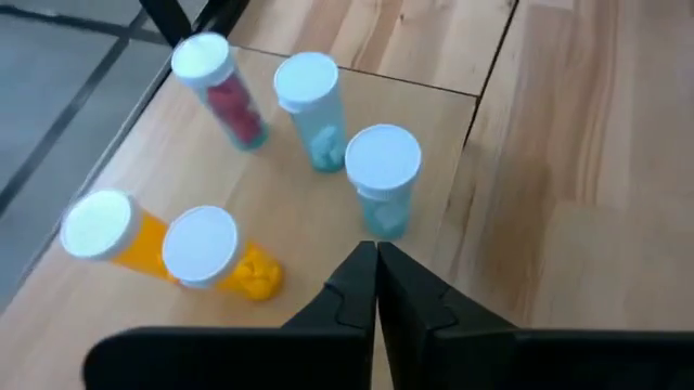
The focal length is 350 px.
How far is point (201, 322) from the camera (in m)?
0.163
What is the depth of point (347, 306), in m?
0.066
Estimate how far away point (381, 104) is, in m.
0.200
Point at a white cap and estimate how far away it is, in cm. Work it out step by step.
Location: (384, 152)
Opposite edges: (345, 161), (421, 161)
Size in pixels = 421 - 345 = 76 px
Actual size ~ 2.5 cm
Distance = focal length * actual size / size in pixels = 350 * 2.5 / 76 = 11.5 cm
